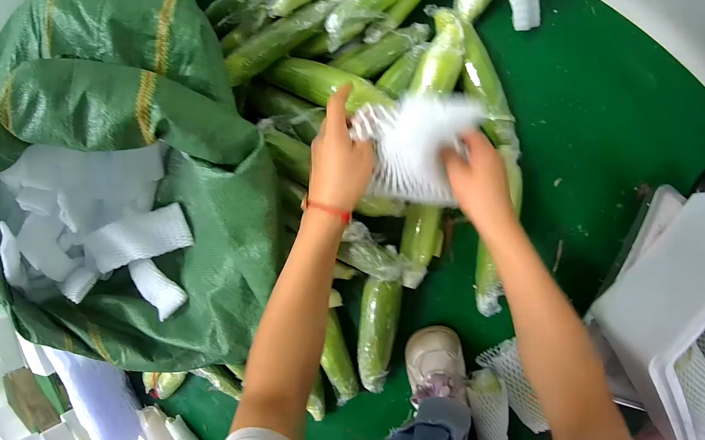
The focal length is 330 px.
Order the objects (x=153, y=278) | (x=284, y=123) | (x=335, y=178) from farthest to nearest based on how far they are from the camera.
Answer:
1. (x=153, y=278)
2. (x=284, y=123)
3. (x=335, y=178)

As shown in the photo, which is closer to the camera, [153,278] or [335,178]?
[335,178]

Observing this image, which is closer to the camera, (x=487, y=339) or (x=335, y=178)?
(x=335, y=178)

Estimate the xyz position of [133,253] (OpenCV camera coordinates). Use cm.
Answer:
(-36.0, 6.4, 44.6)

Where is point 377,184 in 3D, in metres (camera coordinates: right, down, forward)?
(0.027, -0.039, 0.354)

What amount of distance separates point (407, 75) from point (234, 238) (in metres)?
0.31

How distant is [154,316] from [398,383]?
441 millimetres

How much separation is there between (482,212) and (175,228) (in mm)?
446

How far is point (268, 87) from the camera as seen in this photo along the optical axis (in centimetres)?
45.9

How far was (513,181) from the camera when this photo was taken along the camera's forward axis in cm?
40.5

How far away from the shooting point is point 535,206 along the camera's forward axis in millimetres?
449

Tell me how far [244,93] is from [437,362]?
0.54 m

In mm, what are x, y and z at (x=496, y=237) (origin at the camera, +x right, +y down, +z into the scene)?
(143, 20, 303)

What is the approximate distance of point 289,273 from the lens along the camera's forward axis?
317mm

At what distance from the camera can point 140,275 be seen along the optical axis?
0.47 metres

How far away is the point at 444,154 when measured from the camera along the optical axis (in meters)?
0.33

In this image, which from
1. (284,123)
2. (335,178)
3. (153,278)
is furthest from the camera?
(153,278)

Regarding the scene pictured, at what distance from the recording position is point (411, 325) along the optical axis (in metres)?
0.52

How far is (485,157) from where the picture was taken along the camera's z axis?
12.37 inches

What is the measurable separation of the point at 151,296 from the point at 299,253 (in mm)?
354

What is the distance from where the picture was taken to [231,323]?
42.9cm

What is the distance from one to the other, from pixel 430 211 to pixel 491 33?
0.31 m
